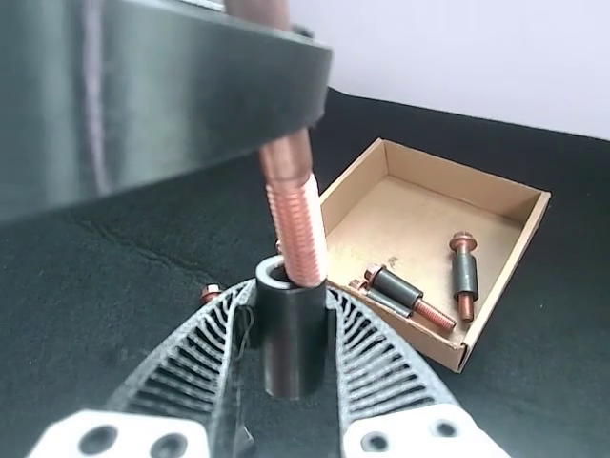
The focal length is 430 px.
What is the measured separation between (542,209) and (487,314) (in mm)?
102

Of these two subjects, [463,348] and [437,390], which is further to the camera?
[463,348]

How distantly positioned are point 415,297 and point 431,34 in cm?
27.4

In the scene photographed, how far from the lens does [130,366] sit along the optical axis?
32.9 cm

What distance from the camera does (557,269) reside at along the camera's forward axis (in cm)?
33.6

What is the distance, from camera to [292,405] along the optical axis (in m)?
0.300

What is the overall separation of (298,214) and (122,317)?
307mm

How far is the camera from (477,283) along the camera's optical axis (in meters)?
0.331

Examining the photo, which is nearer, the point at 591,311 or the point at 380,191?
the point at 591,311

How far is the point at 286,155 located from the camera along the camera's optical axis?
0.315 ft

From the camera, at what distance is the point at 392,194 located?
16.20 inches

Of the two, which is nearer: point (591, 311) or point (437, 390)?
point (437, 390)

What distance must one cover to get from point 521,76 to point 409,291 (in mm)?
256

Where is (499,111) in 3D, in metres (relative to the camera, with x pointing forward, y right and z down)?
(0.453, 0.209, -0.116)

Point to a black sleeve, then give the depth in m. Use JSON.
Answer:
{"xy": [288, 338], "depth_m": 0.119}

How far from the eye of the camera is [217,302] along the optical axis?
116 mm

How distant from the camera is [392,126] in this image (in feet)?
1.597

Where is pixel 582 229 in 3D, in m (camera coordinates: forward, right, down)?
(0.357, 0.233, 0.006)
